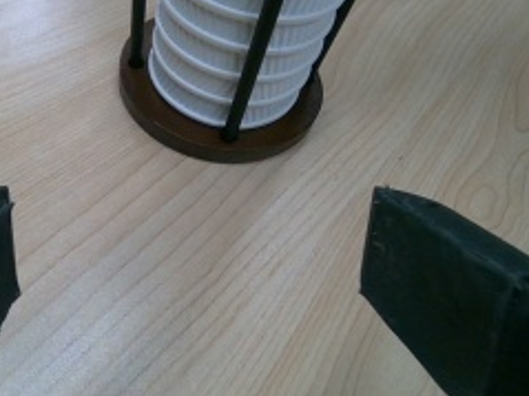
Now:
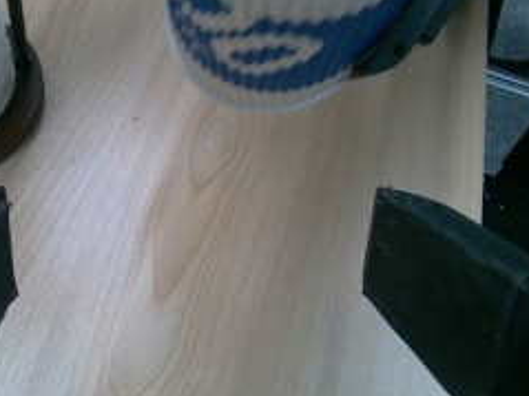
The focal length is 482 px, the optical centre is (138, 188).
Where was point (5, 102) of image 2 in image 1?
[290, 105]
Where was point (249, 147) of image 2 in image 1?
[517, 220]
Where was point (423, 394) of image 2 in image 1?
out of view
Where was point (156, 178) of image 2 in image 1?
hidden
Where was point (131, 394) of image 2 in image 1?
out of view
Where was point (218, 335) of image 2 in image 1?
hidden
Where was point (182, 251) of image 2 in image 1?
hidden
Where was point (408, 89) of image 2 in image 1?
out of view
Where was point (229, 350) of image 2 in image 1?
out of view
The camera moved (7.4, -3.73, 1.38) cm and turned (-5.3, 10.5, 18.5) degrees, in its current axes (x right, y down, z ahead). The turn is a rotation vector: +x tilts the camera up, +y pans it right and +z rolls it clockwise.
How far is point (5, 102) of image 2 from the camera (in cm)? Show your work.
Match in image 1: (290, 105)
Lens distortion: small
Corrected for the turn = (290, 105) rotated by (5.3, -10.5, -18.5) degrees = (161, 33)
Parallax in x = 161 - 5 = 156 px
Pixels from centre = 161 - 138 = 23 px
Depth = (focal length · move right - pixels from centre · move ahead) / parallax = (482 · 7.4 - 23 · 1.38) / 156 = (3566.8 - 31.74) / 156 = 3535.06 / 156 = 22.7 cm
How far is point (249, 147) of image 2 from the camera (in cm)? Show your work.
Match in image 1: (517, 220)
Lens distortion: small
Corrected for the turn = (517, 220) rotated by (5.3, -10.5, -18.5) degrees = (380, 79)
Parallax in x = 380 - 249 = 131 px
Pixels from centre = 380 - 138 = 242 px
Depth = (focal length · move right - pixels from centre · move ahead) / parallax = (482 · 7.4 - 242 · 1.38) / 131 = (3566.8 - 333.96) / 131 = 3232.84 / 131 = 24.7 cm
